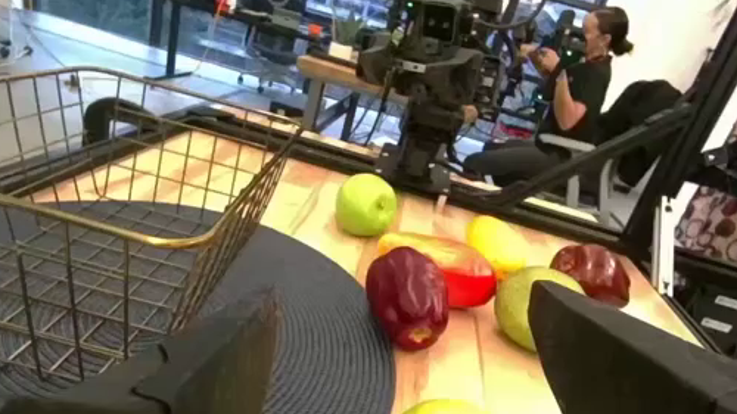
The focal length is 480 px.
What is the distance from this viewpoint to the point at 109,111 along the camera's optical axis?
0.645m

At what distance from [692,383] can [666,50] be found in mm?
3497

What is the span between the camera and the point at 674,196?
2.264 ft

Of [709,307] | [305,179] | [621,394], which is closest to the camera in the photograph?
[621,394]

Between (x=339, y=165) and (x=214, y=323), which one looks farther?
(x=339, y=165)

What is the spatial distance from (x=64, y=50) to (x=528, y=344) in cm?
404.3

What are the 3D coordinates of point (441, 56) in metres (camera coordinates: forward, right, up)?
(0.563, 0.085, 0.175)

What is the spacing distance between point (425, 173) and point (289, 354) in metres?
0.455

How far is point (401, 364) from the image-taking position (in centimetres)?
36.5

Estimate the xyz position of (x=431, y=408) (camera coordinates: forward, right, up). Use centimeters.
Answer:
(25.1, 3.3, -10.8)

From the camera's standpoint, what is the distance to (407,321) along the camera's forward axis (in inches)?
14.49

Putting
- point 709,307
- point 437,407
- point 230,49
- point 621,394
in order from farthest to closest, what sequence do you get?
point 230,49 → point 709,307 → point 437,407 → point 621,394

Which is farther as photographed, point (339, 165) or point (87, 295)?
point (339, 165)

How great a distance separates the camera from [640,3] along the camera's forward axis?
9.677 ft

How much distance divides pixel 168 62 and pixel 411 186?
334.7 centimetres

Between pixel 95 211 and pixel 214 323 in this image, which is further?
pixel 95 211

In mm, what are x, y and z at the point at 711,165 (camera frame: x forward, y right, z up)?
(748, 532, 64)

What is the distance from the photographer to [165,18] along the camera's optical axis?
11.769ft

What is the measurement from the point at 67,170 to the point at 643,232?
2.510 ft

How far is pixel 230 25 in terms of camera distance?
11.245 ft

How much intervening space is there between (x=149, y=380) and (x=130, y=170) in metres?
0.546

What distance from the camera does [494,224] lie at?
1.882ft

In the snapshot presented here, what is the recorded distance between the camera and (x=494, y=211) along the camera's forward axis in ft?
2.463
